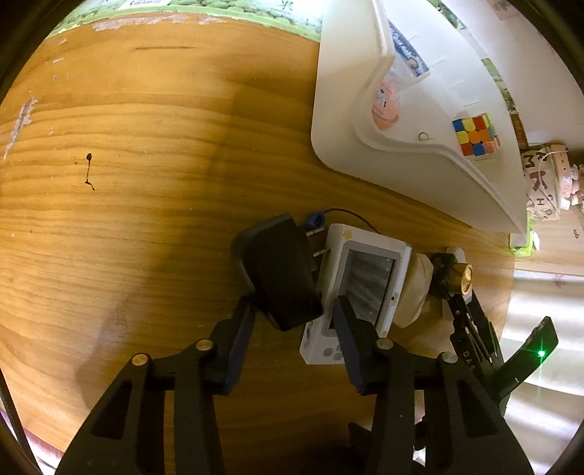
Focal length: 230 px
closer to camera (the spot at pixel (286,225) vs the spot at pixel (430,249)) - the spot at pixel (286,225)
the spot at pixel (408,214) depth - 18 centimeters
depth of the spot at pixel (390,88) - 15 centimeters
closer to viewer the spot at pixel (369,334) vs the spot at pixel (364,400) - the spot at pixel (369,334)
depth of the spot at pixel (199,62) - 11 centimeters
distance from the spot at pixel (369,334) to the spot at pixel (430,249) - 16 centimeters
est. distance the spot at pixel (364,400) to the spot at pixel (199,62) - 32 centimeters
